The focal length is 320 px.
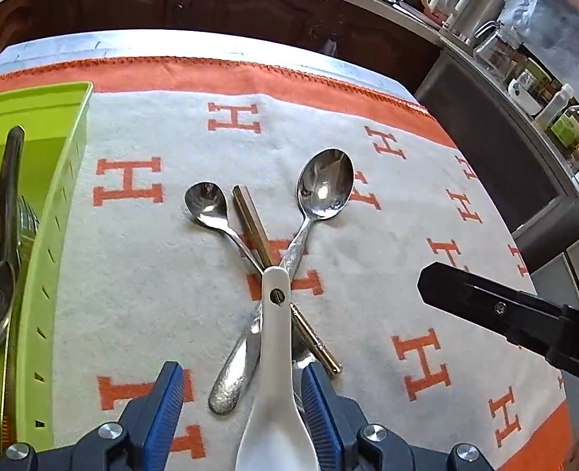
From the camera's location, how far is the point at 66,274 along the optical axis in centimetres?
14.2

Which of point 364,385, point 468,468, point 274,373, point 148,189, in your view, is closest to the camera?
point 468,468

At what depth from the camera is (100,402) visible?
0.11 metres

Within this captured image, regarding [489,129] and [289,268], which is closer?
[289,268]

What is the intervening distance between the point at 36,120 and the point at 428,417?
34.4cm

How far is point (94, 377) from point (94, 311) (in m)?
0.03

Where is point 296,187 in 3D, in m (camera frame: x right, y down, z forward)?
(0.005, -0.036, 0.241)

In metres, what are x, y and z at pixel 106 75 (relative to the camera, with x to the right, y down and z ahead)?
(-0.172, -0.172, 0.258)

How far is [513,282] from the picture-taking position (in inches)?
12.12

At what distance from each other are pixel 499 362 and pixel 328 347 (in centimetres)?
18.3

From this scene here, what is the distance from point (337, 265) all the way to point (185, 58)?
0.28 meters

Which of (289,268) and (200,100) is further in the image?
(200,100)

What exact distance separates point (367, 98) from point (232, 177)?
0.930ft

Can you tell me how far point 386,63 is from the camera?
34.77 inches

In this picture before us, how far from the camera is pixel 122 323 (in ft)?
0.46

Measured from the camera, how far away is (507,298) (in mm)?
106

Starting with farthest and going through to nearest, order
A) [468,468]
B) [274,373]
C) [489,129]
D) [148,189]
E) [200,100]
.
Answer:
1. [489,129]
2. [200,100]
3. [148,189]
4. [274,373]
5. [468,468]

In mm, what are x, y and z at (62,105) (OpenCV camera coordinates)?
(-154, -102, 175)

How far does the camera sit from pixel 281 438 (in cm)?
13.1

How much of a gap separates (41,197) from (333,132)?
26.2 centimetres

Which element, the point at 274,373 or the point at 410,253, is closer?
the point at 274,373

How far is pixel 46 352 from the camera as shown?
0.354ft

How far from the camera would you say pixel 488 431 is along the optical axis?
183mm
